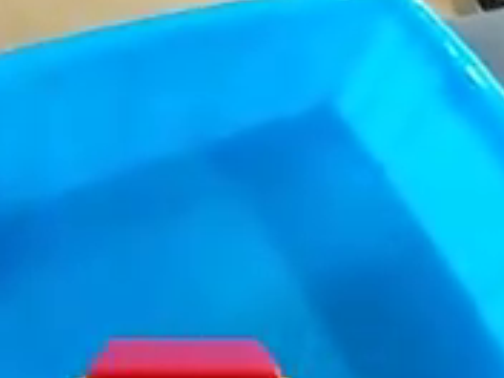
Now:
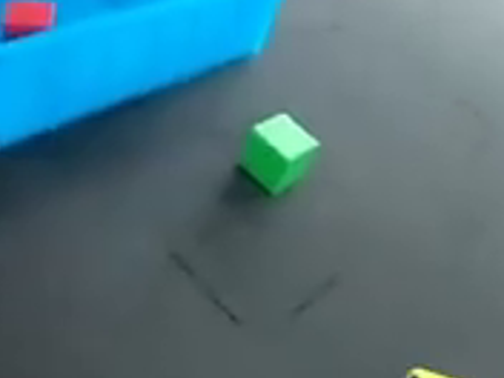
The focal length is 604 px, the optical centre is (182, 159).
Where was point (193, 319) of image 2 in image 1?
out of view
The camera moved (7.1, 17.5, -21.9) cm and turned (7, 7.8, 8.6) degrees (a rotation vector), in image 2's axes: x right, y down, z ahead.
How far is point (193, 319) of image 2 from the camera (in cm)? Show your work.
In image 1: out of view, so can't triangulate
Estimated depth ≈ 27.7 cm
